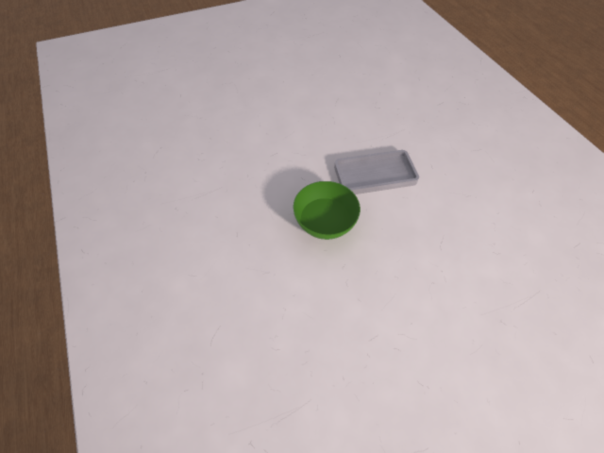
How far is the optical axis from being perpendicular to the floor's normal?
57 degrees
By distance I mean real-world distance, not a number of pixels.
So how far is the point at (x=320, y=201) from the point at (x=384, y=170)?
12.0 cm
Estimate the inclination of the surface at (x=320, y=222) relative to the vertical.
90 degrees
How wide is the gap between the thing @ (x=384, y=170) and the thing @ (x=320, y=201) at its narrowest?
1.6 cm
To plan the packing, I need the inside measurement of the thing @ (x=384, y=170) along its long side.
11.0 cm
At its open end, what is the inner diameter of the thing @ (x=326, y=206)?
8.8 cm
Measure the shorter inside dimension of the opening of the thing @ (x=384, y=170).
5.6 cm
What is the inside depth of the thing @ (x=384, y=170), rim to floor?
0.8 cm
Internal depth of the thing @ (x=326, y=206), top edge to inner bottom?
2.6 cm
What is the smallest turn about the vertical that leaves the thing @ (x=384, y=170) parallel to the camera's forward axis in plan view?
77 degrees
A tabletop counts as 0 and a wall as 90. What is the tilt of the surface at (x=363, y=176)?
0 degrees
